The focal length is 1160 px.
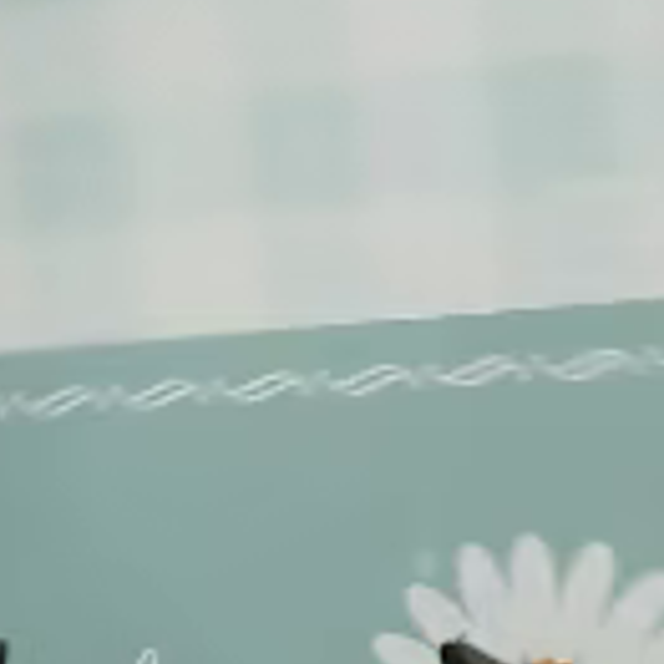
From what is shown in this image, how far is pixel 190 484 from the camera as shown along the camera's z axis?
0.409 metres

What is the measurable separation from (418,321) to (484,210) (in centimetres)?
4.4

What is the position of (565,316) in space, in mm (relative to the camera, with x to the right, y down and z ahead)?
(79, -5, 412)

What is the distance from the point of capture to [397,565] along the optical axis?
1.321 ft

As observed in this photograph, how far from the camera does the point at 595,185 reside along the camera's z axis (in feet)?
1.363

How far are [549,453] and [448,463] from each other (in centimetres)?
3.4

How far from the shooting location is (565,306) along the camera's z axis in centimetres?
41.2

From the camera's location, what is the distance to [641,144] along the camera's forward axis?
416 mm

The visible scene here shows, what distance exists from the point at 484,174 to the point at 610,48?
59mm

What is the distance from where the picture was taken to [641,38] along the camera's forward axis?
0.419 metres

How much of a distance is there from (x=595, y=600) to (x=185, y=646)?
142 millimetres

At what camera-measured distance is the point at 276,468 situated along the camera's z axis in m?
0.409

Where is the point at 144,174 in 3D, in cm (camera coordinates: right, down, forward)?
(-6.8, -5.7, 42.3)

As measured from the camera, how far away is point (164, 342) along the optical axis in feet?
1.365

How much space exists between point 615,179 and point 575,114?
0.087 feet

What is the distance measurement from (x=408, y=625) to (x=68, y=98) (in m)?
0.225

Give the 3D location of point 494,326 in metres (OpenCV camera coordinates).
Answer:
(0.056, -0.001, 0.412)

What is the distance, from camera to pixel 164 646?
0.401m
